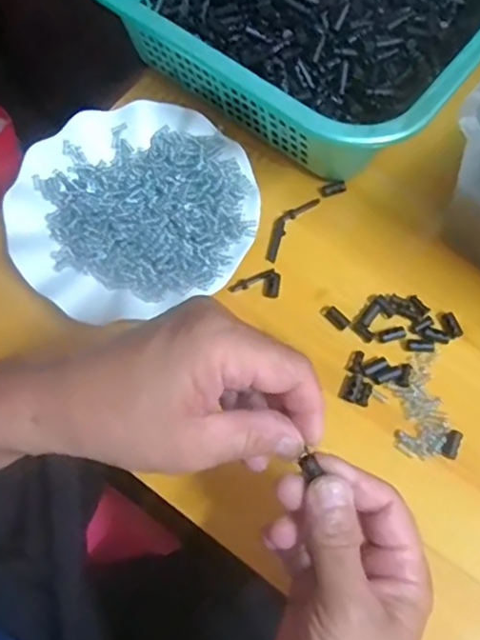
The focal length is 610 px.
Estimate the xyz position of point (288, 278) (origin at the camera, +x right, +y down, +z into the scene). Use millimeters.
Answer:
(36, -32, 460)

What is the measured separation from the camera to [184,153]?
475mm

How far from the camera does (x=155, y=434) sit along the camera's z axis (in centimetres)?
26.8

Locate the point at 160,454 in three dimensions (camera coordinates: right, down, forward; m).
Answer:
(-0.034, 0.058, 0.272)

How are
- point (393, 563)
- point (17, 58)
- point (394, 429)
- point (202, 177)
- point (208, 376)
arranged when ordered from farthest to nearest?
point (17, 58) > point (202, 177) > point (394, 429) > point (393, 563) > point (208, 376)

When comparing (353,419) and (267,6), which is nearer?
(353,419)

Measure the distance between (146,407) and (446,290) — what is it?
0.28 m

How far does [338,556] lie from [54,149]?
0.36m

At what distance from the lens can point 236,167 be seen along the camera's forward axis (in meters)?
0.47

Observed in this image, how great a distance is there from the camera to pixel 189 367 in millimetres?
263

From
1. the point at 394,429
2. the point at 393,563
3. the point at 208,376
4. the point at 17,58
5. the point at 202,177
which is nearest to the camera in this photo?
the point at 208,376

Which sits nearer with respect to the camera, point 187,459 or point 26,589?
point 187,459

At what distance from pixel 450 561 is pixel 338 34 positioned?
0.39 metres

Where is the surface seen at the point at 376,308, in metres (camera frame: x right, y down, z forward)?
(0.101, -0.009, 0.449)

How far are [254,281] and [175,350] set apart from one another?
0.668 feet

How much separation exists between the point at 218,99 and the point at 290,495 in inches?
12.46

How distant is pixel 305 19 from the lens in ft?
1.59

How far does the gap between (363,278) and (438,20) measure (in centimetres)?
23.1

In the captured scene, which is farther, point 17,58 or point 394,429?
point 17,58

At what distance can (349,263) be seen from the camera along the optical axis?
464 millimetres

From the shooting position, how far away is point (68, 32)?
88.2 cm

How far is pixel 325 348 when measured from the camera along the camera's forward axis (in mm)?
440

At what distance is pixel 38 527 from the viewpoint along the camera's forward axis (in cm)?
46.8
